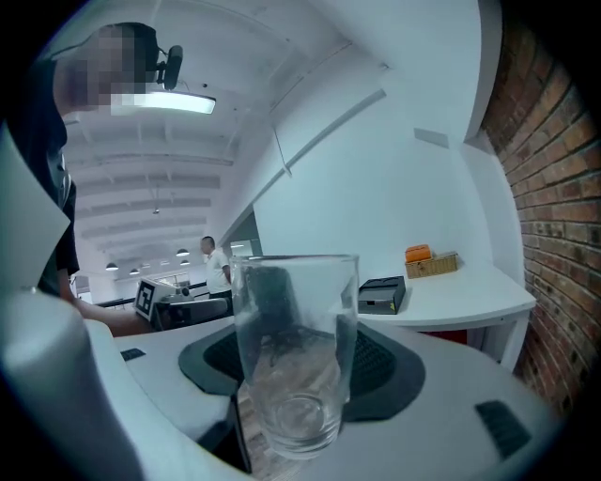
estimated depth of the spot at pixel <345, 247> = 47.0in
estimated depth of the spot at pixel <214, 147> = 84.3in
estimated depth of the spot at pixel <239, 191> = 96.5in
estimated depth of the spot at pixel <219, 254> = 66.9in
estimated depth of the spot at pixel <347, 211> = 44.5in
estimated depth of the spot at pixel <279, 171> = 62.9in
